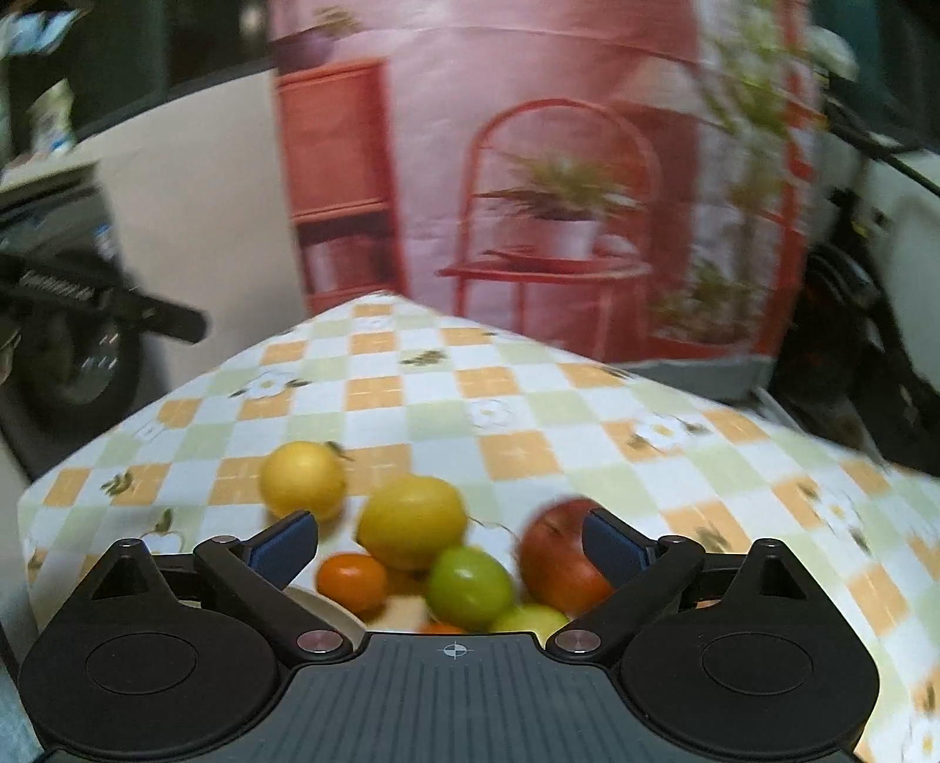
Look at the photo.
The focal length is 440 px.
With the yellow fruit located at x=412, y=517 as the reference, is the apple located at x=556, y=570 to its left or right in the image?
right
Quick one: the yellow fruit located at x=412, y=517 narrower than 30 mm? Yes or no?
no
